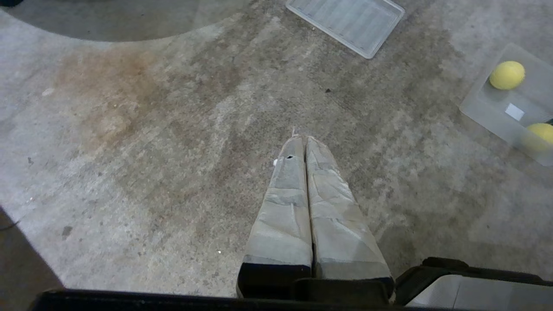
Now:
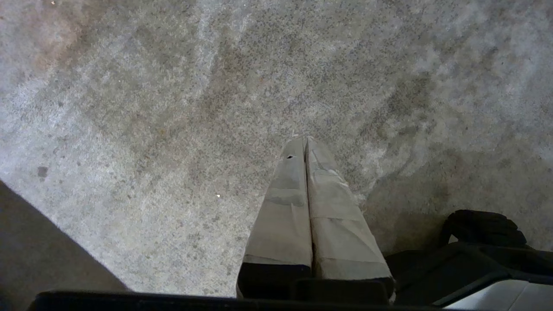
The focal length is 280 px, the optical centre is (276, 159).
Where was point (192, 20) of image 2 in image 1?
[211, 117]
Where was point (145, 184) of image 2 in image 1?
[156, 241]
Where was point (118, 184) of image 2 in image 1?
[132, 242]
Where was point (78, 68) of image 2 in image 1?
[121, 147]
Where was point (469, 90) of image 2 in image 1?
[412, 165]
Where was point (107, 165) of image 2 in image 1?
[126, 224]
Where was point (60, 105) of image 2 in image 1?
[99, 175]
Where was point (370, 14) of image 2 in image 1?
[335, 115]
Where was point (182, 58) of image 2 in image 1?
[201, 141]
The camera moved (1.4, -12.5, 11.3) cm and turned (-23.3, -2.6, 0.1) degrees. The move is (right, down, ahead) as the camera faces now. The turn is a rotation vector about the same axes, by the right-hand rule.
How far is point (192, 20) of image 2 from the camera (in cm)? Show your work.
Match in image 1: (211, 117)
Lens distortion: small
With the camera's turn undone = (211, 117) rotated by (23.3, 2.6, -0.1) degrees = (215, -13)
Shift in y = -13 − 20 = -33 px
Pixels from centre = -13 − 159 = -172 px
Depth = (focal length × move down − pixels from centre × move ahead) ÷ shift = (280 × (-12.5) − (-172) × 11.3) ÷ (-33) = (-3500 − (-1943.6)) ÷ (-33) = -1556.4 ÷ (-33) = 47.2 cm
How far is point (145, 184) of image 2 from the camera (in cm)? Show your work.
Match in image 1: (156, 241)
Lens distortion: small
With the camera's turn undone = (156, 241) rotated by (23.3, 2.6, -0.1) degrees = (175, 125)
Shift in y = 125 − 184 = -59 px
Pixels from centre = 125 − 159 = -34 px
Depth = (focal length × move down − pixels from centre × move ahead) ÷ shift = (280 × (-12.5) − (-34) × 11.3) ÷ (-59) = (-3500 − (-384.2)) ÷ (-59) = -3115.8 ÷ (-59) = 52.8 cm
